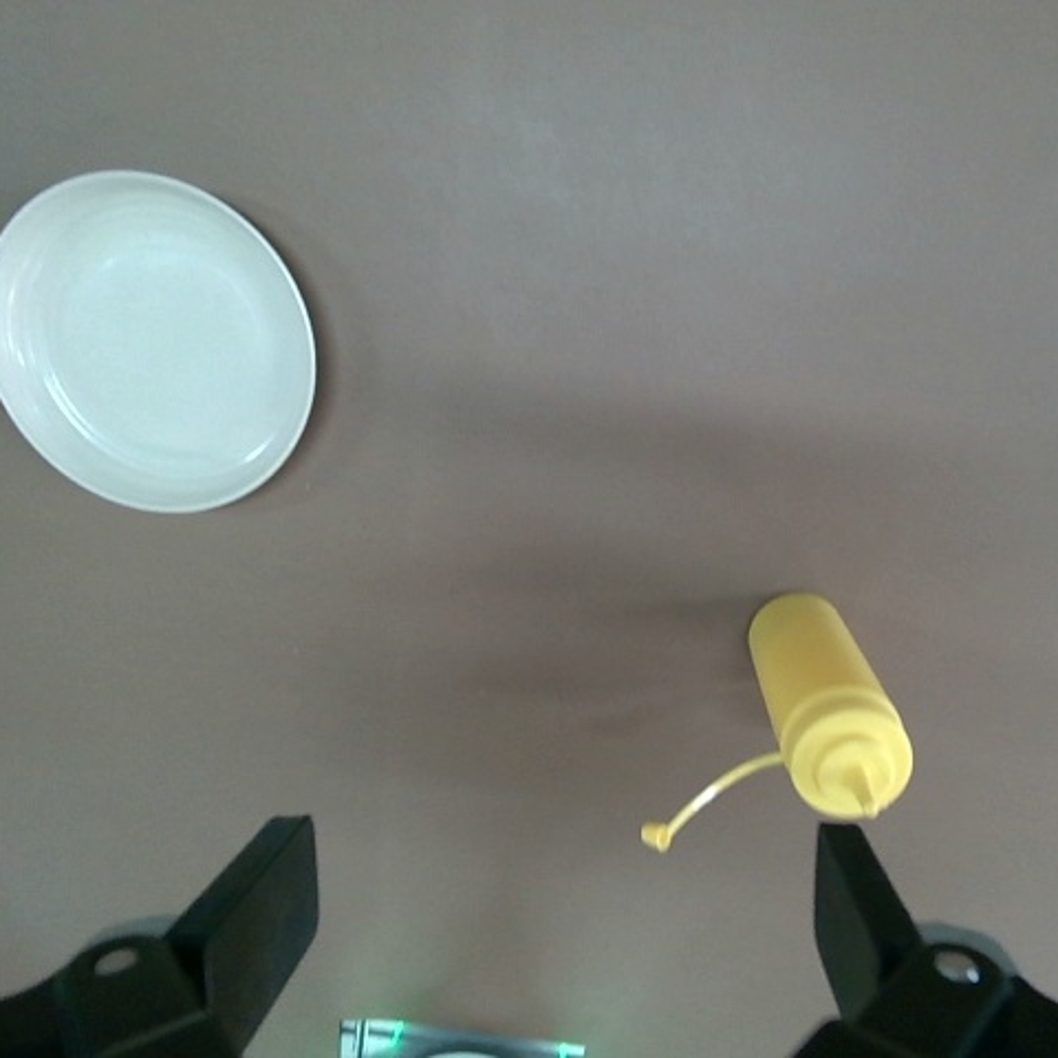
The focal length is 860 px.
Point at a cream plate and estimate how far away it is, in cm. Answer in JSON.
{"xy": [146, 325], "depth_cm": 52.1}
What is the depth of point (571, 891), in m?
0.65
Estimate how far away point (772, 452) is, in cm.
54.7
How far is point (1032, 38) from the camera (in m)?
0.48
